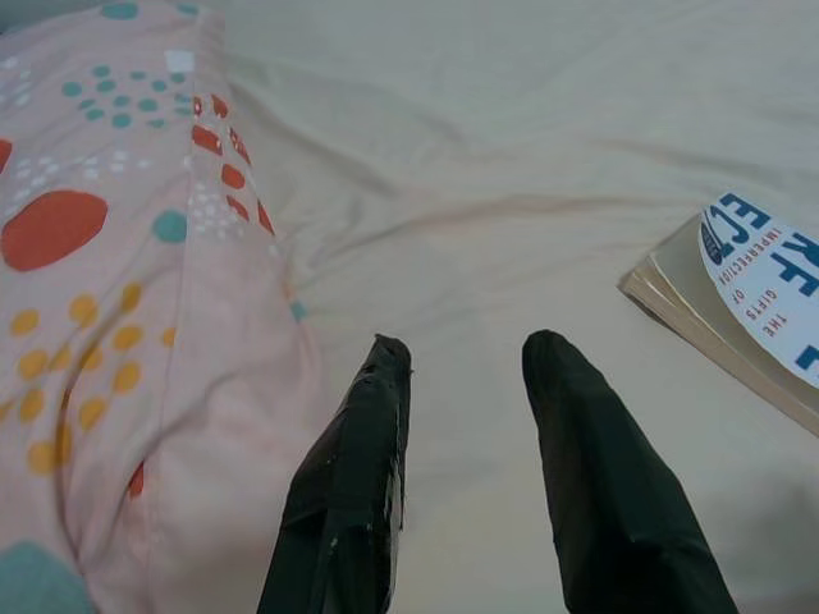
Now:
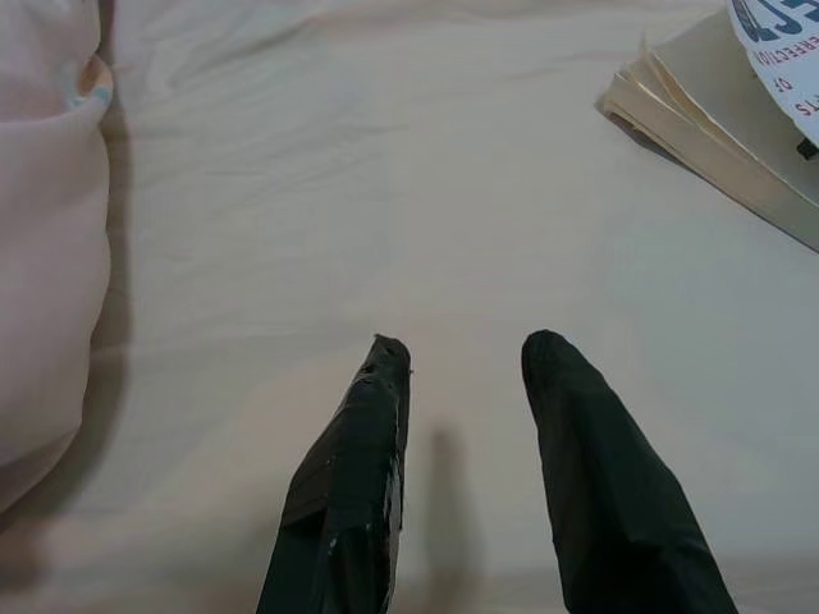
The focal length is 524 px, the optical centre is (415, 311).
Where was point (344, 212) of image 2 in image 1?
[463, 377]
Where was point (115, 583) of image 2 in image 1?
out of view
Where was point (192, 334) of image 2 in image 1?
hidden
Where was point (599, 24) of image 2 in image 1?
[611, 215]
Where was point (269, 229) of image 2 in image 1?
hidden
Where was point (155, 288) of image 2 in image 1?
hidden
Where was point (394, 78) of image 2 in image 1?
[475, 263]
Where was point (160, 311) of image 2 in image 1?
hidden
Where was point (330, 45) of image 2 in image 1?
[424, 233]
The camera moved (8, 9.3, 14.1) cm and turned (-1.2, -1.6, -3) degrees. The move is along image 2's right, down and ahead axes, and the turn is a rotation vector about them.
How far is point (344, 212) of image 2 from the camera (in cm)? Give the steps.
Match in image 1: (463, 377)
Lens distortion: small
Without the rotation = (463, 377) rotated by (1.2, 1.6, 3) degrees = (474, 369)
Shift in y = 369 - 212 = 157 px
Pixels from centre = 369 - 311 = 58 px
Depth = (focal length * move down - pixels from centre * move ahead) / shift = (524 * 9.3 - 58 * 14.1) / 157 = (4873.2 - 817.8) / 157 = 4055.4 / 157 = 25.8 cm
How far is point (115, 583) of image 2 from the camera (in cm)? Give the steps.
Match in image 1: out of view, so can't triangulate
Depth ~ 18.2 cm
